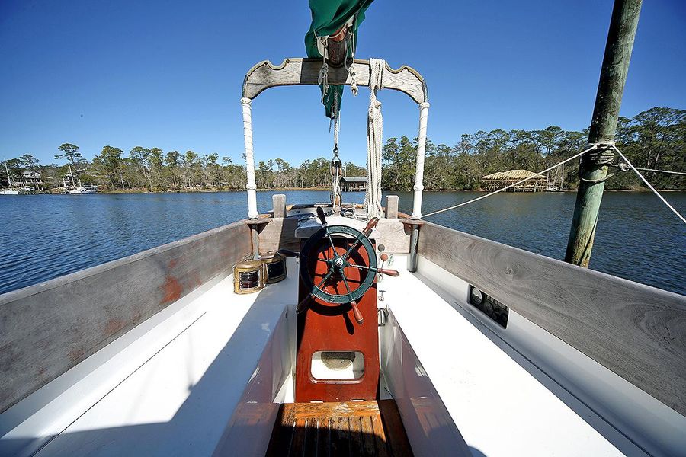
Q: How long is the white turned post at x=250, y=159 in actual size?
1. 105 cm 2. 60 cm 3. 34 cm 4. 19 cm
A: 1
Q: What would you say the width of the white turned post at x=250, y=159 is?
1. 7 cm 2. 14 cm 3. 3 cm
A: 1
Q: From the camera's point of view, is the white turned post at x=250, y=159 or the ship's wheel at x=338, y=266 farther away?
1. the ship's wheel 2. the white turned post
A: 2
